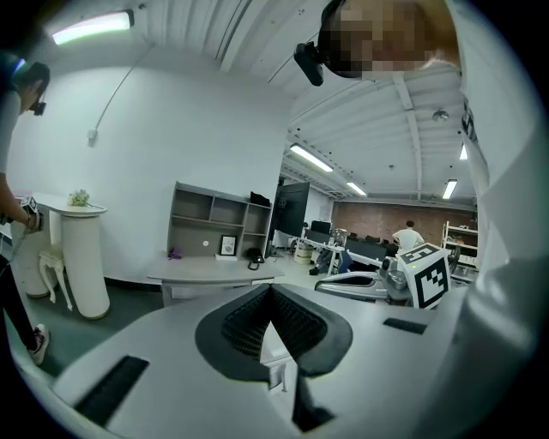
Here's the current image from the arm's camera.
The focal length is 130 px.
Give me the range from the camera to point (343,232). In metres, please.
Approximately 2.83m.
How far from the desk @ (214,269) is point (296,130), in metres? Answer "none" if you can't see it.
It comes to 2.67m.
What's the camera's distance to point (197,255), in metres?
Approximately 1.08m.
